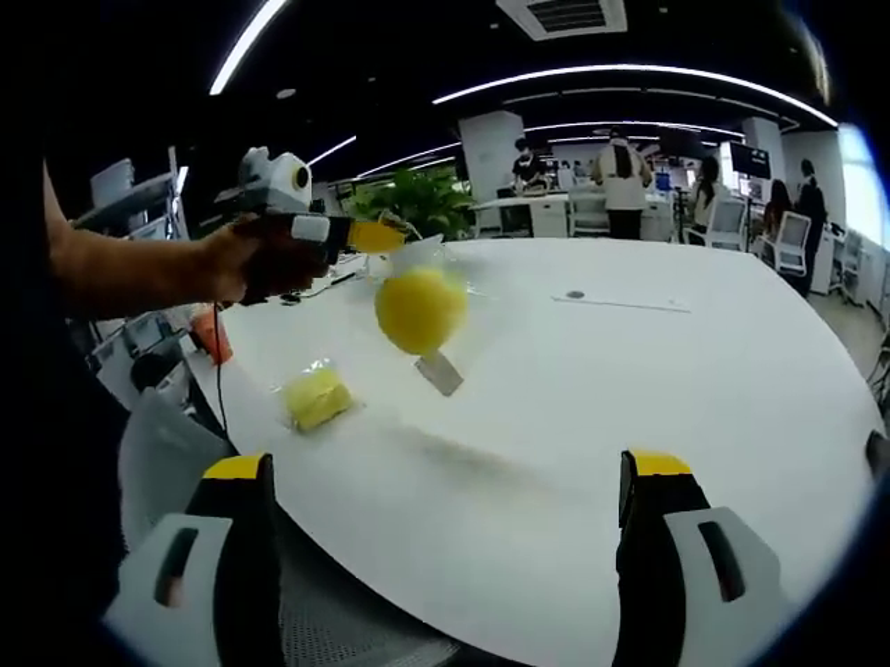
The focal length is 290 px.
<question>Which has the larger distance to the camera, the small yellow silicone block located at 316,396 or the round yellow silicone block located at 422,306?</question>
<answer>small yellow silicone block</answer>
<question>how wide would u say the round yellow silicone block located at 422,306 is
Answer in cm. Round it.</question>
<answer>7</answer>
